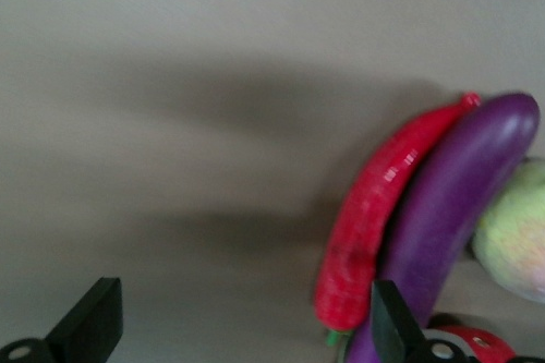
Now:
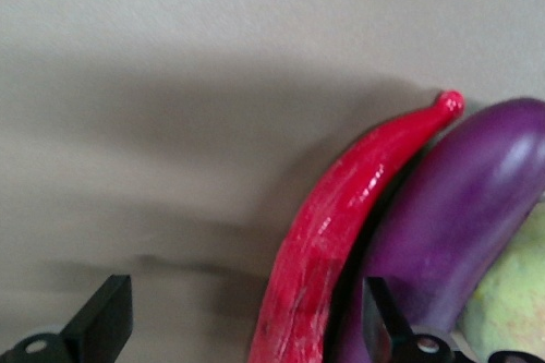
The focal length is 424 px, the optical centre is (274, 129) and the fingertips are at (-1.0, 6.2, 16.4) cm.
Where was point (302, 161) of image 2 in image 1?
[356, 144]
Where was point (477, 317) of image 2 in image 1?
[482, 238]
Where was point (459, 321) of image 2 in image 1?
[470, 243]
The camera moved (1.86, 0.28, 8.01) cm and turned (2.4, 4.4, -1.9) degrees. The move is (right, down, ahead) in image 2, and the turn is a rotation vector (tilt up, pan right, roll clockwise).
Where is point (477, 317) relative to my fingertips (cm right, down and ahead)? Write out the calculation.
In image 1: (482, 238)
Lens distortion: small
Corrected for the turn = (482, 238) rotated by (-2.4, -4.4, 1.9) degrees = (441, 259)
Shift in y = 259 - 317 = -58 px
Pixels from centre = 259 - 129 = 130 px
Depth = (focal length * move down - pixels from centre * move ahead) / shift = (424 * 0.28 - 130 * 8.01) / (-58) = (118.72 - 1041.3) / (-58) = -922.58 / (-58) = 15.9 cm
Right of the camera ≈ 7.7 cm
Down from the camera ≈ 7.2 cm
Offset = (right, down, depth) - fingertips = (7.7, 7.2, 15.9) - (-1.0, 6.2, 16.4) = (8.7, 1.0, -0.5) cm
Would the fingertips close on that exact spot? no
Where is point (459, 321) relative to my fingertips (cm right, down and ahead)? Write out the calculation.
In image 1: (470, 243)
Lens distortion: small
Corrected for the turn = (470, 243) rotated by (-2.4, -4.4, 1.9) degrees = (430, 264)
Shift in y = 264 - 321 = -57 px
Pixels from centre = 264 - 129 = 135 px
Depth = (focal length * move down - pixels from centre * move ahead) / shift = (424 * 0.28 - 135 * 8.01) / (-57) = (118.72 - 1081.35) / (-57) = -962.63 / (-57) = 16.9 cm
Right of the camera = (x - centre x) * depth / focal length = (459 - 274) * 16.9 / 424 = 7.4 cm
Down from the camera = (y - centre y) * depth / focal length = (321 - 129) * 16.9 / 424 = 7.7 cm
Offset = (right, down, depth) - fingertips = (7.4, 7.7, 16.9) - (-1.0, 6.2, 16.4) = (8.4, 1.5, 0.5) cm
Would the fingertips close on that exact spot? no
